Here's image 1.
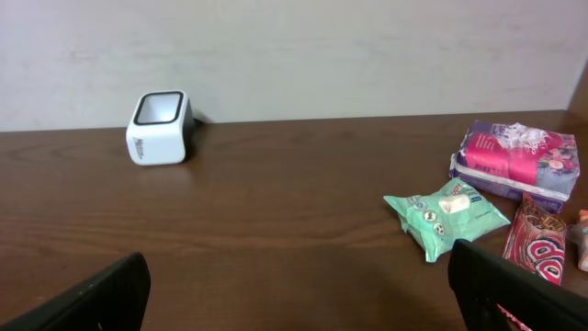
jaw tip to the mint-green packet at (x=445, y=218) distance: 262 mm
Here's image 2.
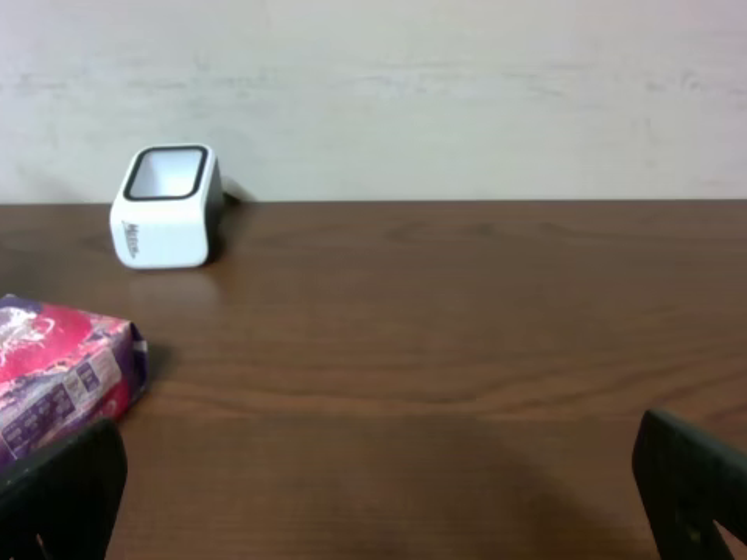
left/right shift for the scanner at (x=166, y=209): Left: 189 mm
